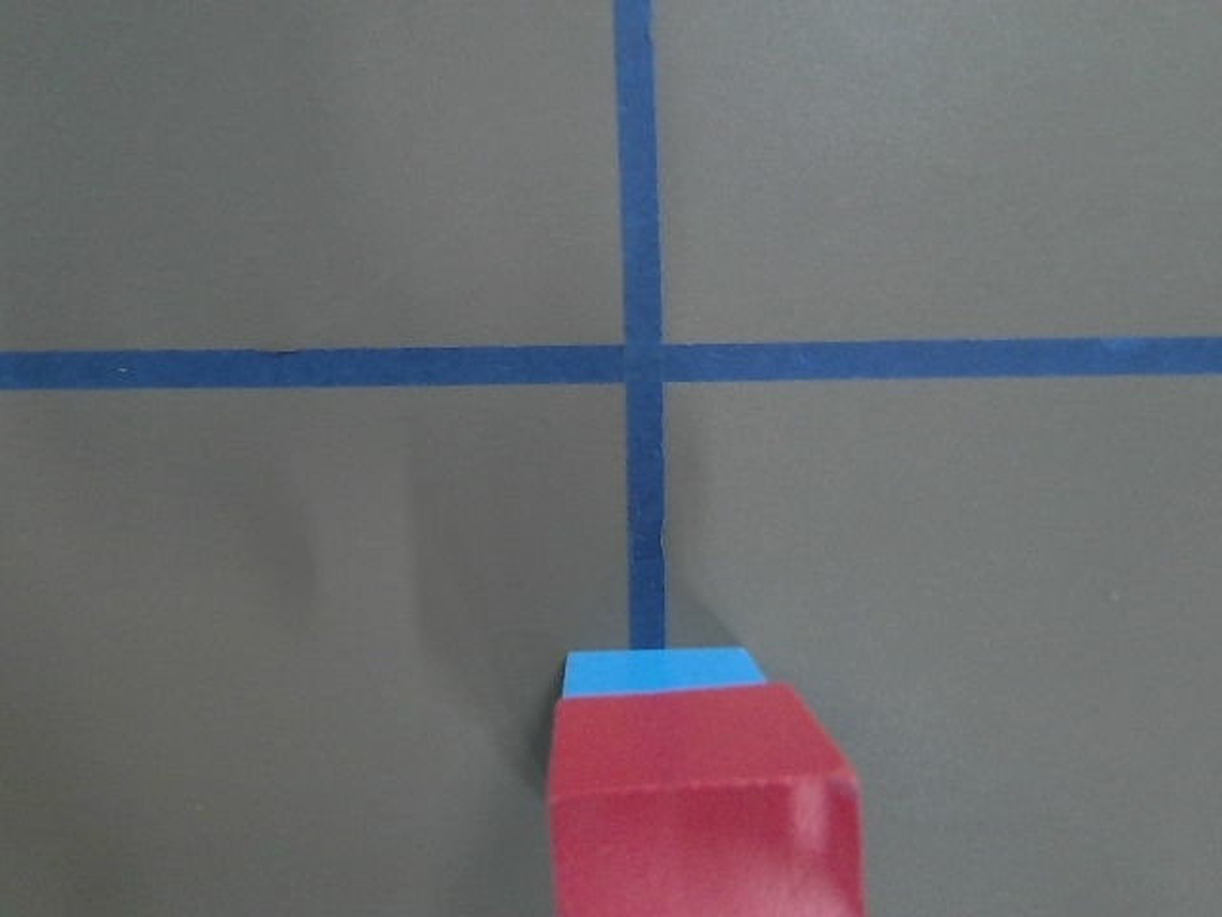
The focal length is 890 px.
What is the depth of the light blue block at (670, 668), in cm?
22.6
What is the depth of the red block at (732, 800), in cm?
15.5
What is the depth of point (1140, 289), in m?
0.236
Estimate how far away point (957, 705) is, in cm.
24.3
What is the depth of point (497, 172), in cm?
23.3
